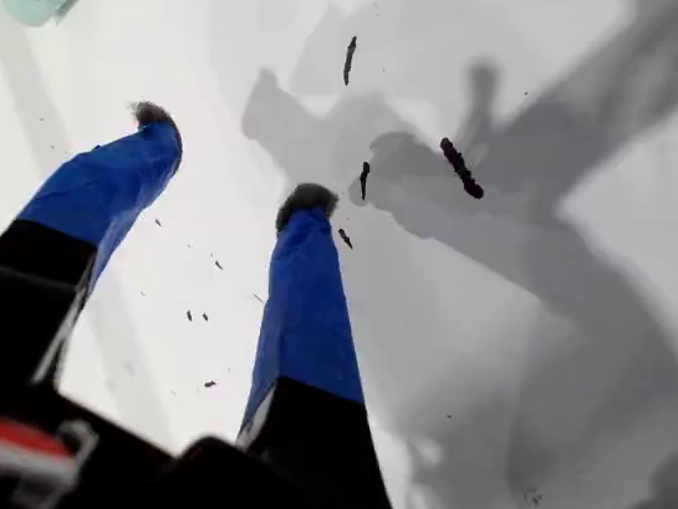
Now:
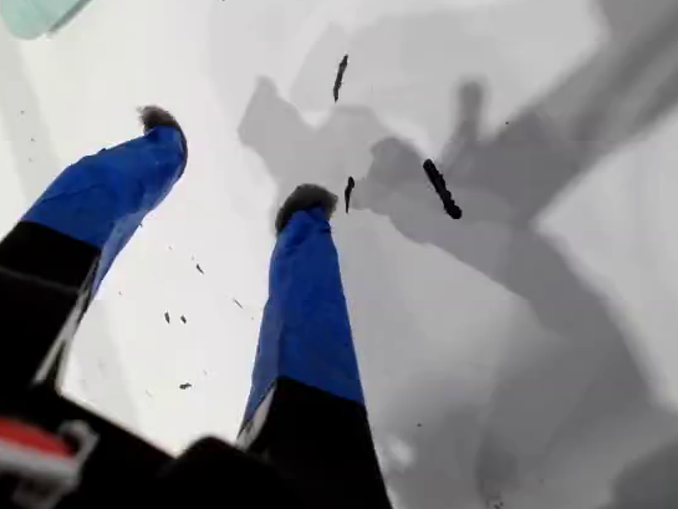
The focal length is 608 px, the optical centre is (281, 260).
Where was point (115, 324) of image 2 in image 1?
[137, 323]
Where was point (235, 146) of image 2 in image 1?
[240, 139]
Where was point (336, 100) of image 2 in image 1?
[347, 83]
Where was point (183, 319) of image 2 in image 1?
[205, 316]
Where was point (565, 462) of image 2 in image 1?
[602, 455]
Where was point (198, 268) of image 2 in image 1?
[217, 265]
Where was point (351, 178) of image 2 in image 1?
[366, 163]
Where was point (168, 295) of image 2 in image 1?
[188, 294]
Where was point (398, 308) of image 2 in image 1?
[419, 300]
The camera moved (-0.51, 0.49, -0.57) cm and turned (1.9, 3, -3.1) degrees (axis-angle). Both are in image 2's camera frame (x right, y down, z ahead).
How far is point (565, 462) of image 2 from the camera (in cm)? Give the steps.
Match in image 1: (602, 455)
Lens distortion: small
Corrected for the turn = (602, 455) rotated by (-1.9, -3, 3.1) degrees = (555, 488)
Disparity in y = 488 - 462 = 26 px
Pixels from centre = 488 - 260 = 228 px
Depth = (focal length * move down - pixels from centre * move ahead) / disparity = (608 * 0.49 - 228 * (-0.57)) / 26 = (297.92 - (-129.96)) / 26 = 427.88 / 26 = 16.5 cm
